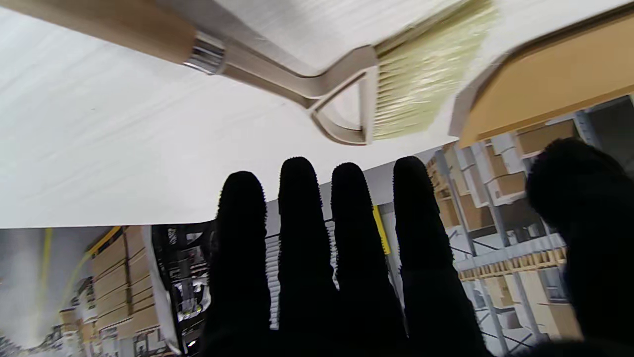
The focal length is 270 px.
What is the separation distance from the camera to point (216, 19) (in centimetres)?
14.7

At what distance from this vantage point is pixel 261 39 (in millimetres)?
166

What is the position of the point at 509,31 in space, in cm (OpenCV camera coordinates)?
(13.5, -10.6, 19.4)

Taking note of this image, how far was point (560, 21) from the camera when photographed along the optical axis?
189mm

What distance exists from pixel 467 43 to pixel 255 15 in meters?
0.153

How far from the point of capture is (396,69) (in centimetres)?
21.5

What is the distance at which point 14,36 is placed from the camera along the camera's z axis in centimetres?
12.9

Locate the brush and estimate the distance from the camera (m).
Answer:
[416,74], 0.226 m

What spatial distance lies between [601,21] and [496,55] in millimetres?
75

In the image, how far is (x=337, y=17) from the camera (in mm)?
160

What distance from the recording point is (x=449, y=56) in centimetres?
21.1

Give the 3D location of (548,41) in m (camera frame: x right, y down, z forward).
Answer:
(0.178, -0.108, 0.211)

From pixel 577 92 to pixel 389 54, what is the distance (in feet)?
0.893

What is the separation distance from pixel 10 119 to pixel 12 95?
1.21 inches

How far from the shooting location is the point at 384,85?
0.768 feet

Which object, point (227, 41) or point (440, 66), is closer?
point (227, 41)
